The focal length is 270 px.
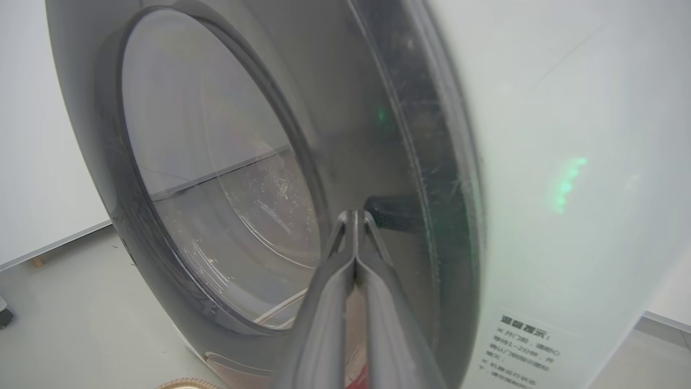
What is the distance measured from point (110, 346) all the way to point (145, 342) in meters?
0.07

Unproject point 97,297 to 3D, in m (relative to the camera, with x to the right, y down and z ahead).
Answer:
(-0.676, 0.237, 0.702)

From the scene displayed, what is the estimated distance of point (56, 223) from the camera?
0.78m

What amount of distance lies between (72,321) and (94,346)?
0.13 m

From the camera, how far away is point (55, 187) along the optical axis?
75.2cm

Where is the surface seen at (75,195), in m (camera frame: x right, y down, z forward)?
(-0.843, -0.051, 0.802)

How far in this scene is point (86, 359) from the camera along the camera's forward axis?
1.786 feet

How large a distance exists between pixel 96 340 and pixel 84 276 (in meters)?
0.30

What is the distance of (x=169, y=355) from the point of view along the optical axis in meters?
0.56

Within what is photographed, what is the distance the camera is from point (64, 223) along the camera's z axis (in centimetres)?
79.8

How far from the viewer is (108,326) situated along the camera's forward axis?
2.045 feet

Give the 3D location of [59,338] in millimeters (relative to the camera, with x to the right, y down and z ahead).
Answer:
(-669, 299, 584)

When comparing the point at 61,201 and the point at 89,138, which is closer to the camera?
the point at 89,138

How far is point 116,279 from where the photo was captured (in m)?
0.77

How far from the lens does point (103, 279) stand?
30.14 inches

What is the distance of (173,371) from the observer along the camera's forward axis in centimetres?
53.1

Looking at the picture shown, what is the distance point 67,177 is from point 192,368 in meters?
0.71

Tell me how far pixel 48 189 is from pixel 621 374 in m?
1.52

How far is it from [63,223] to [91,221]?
74mm
